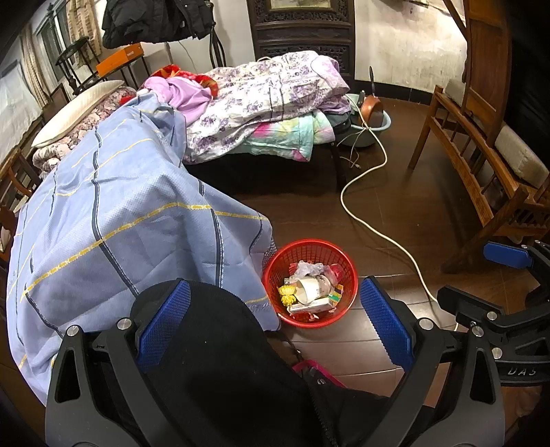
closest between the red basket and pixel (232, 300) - pixel (232, 300)
